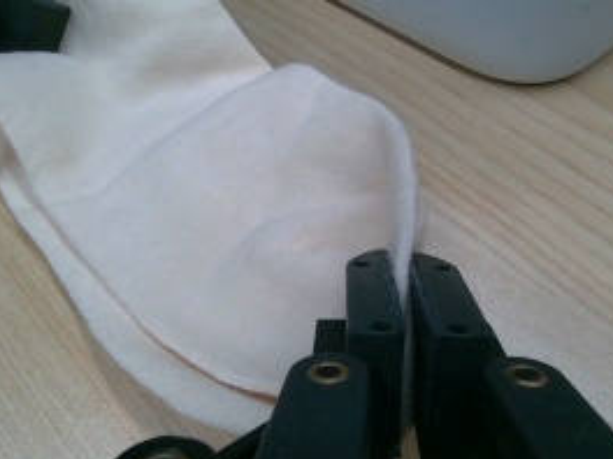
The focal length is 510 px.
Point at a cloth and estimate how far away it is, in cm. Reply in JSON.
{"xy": [203, 175], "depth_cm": 12.7}
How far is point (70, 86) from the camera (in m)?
0.148
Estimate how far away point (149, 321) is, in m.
0.103
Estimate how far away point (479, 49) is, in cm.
15.1
